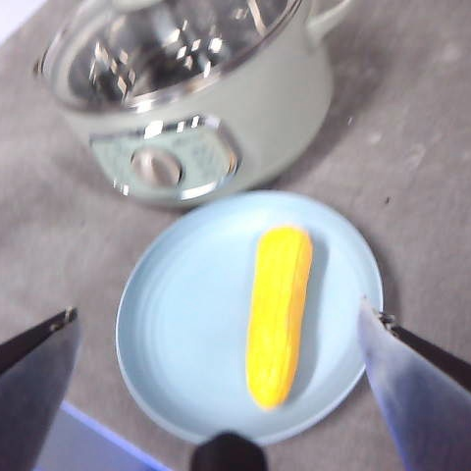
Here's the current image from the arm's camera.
If I poke the left side of the lid at 123,54, as seen in the image, does it move closer to the yellow corn at 285,249? yes
Splitting the photo into two halves along a vertical line through the gripper, is the lid at 123,54 missing from the right or left part? right
If the photo is revealed on screen with a downward wipe, which of the lid at 123,54 or the yellow corn at 285,249 shows up first? the lid
